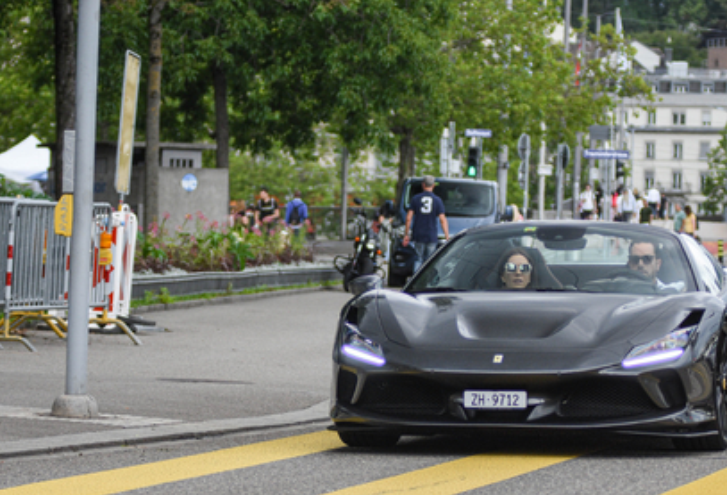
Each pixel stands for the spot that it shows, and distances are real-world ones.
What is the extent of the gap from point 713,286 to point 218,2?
25184 mm

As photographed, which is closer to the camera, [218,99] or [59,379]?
[59,379]

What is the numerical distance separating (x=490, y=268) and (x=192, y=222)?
22551 millimetres

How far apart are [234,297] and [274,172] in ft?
162

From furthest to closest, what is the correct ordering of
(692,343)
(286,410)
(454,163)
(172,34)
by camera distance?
(454,163) > (172,34) > (286,410) > (692,343)

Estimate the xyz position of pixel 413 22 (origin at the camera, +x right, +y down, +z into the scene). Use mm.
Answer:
(1020, -4582, 37044)

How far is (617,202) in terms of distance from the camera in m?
57.0

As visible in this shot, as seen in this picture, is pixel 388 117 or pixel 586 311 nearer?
pixel 586 311

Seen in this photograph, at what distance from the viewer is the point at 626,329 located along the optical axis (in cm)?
932

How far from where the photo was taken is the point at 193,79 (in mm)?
40563

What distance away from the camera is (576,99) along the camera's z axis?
61413mm

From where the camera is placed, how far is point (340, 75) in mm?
37004

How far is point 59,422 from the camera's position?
10.8 m

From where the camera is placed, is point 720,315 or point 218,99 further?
point 218,99

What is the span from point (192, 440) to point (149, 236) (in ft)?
52.1

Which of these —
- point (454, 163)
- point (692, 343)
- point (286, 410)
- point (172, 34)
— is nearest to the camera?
point (692, 343)

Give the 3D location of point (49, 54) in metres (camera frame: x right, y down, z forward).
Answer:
(-7.24, -4.44, 41.98)

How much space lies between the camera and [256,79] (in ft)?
141

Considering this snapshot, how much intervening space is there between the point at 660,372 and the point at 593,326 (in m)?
0.45

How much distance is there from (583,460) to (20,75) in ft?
136

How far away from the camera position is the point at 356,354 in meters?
9.57

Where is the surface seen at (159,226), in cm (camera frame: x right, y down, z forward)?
(-303, -32, 2704)

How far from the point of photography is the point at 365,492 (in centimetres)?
805
